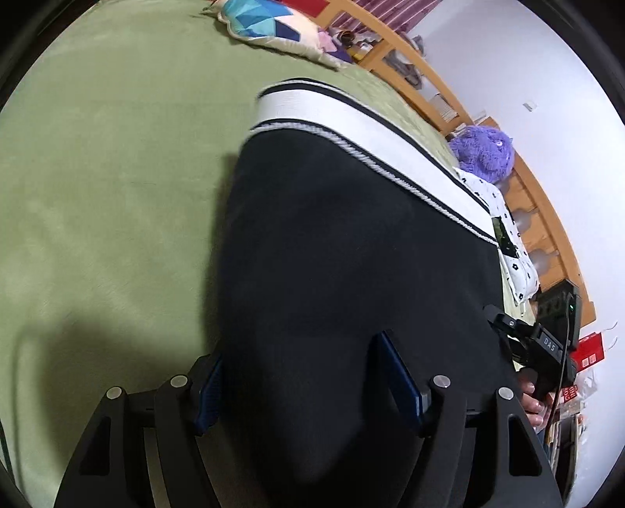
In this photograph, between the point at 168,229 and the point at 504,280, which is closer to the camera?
the point at 168,229

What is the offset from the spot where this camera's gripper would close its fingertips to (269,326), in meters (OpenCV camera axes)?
(-0.015, -0.014, -0.041)

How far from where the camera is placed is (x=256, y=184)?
0.108 meters

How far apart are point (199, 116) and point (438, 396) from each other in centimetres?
23.7

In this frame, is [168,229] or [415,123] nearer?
[168,229]

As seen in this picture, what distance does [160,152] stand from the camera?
124mm

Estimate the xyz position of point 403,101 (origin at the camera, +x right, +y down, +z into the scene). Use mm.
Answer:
(433, -776, 833)

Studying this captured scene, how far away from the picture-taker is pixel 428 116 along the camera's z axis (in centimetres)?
97.8

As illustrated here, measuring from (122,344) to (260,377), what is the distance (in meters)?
0.063

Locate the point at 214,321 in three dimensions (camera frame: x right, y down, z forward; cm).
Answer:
(-4.5, 2.4, 10.8)

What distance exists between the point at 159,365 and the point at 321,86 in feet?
0.580

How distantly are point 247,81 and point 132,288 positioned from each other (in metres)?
0.279

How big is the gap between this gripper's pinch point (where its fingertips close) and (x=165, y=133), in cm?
17.1

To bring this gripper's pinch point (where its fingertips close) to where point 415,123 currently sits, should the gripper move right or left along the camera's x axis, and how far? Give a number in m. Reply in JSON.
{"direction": "right", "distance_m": 0.432}

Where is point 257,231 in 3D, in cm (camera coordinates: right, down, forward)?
(-2.2, -1.7, 10.1)

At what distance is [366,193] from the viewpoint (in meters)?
0.130

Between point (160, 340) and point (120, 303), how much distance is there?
0.025 meters

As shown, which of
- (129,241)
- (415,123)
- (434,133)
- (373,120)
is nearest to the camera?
(129,241)

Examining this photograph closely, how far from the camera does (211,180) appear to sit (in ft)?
0.456

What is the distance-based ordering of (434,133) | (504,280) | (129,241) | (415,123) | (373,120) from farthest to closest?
(434,133), (415,123), (504,280), (373,120), (129,241)

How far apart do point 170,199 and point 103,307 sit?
0.234 ft

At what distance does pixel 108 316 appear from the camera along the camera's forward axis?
7.8cm

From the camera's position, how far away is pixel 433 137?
89.6 centimetres

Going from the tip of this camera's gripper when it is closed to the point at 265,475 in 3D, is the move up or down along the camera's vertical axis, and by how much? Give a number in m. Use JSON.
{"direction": "down", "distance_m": 0.051}

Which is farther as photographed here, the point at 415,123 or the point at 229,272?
the point at 415,123

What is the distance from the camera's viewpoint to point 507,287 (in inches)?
23.72

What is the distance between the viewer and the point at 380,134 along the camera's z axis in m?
0.134
